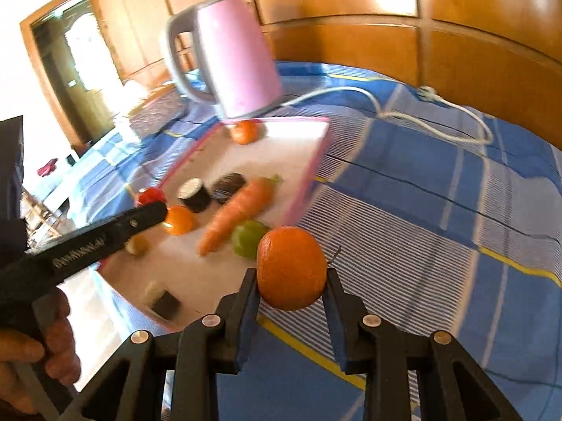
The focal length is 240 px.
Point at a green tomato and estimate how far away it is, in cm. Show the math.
Position in the image: (246, 234)
Opposite edges: (239, 255), (256, 220)
Span in the image = √((256 - 239)² + (255 - 220)²) = 39 px
Physical span ≈ 3.2 cm
Depth = focal length · physical span / span in the image = 240 · 3.2 / 39 = 19.7 cm
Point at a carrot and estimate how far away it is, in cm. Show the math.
Position in the image: (253, 199)
Opposite edges: (196, 245), (278, 177)
Span in the image = √((278 - 196)² + (245 - 177)²) = 107 px
Physical span ≈ 10.5 cm
Depth = focal length · physical span / span in the image = 240 · 10.5 / 107 = 23.6 cm
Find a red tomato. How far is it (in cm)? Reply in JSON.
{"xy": [153, 194], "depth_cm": 17.9}
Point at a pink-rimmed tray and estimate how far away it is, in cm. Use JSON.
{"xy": [292, 146], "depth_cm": 31.6}
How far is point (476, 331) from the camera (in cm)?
12.5
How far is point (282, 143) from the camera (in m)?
0.326
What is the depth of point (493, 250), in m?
0.167
